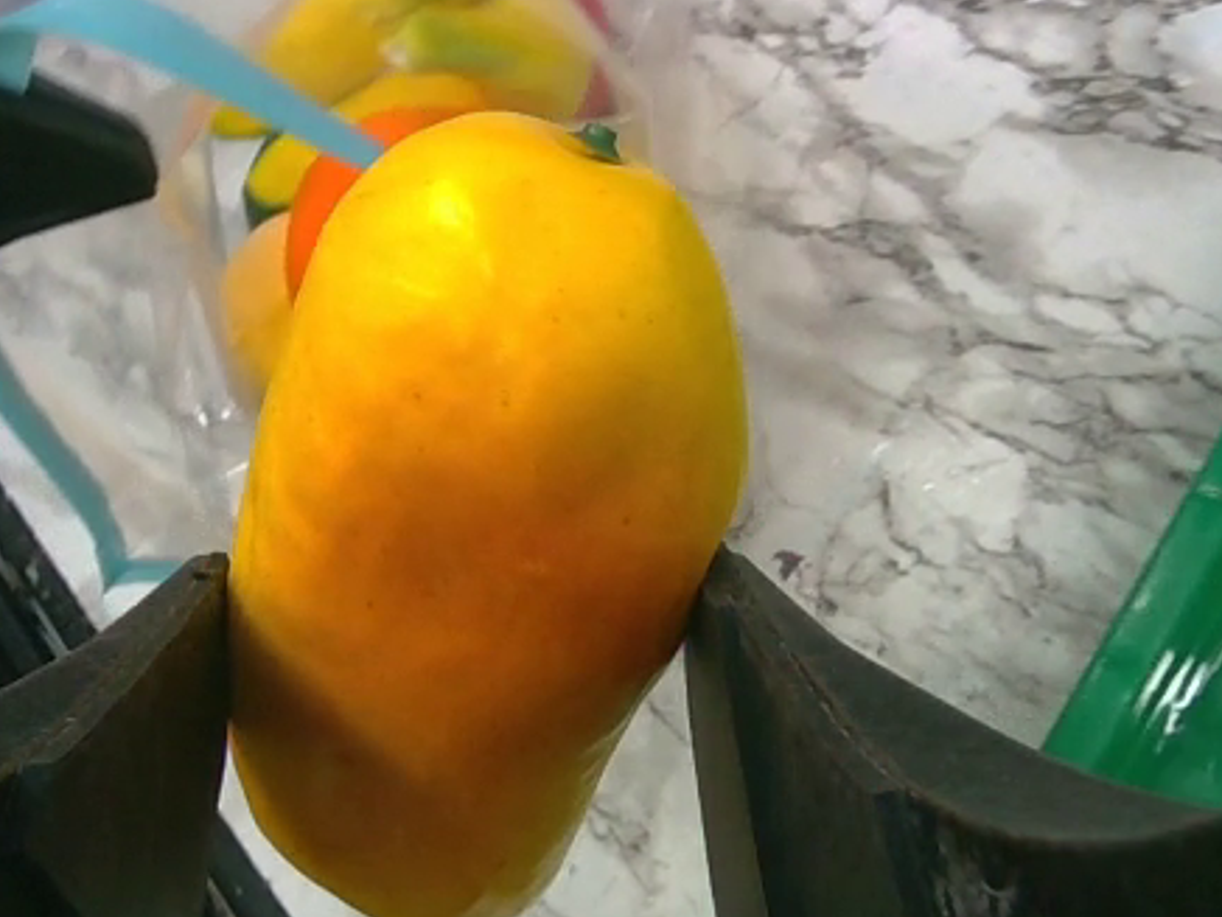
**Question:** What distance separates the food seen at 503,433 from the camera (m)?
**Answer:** 0.109 meters

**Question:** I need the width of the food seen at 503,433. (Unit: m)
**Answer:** 0.053 meters

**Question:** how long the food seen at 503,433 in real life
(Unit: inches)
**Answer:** 3.9 inches

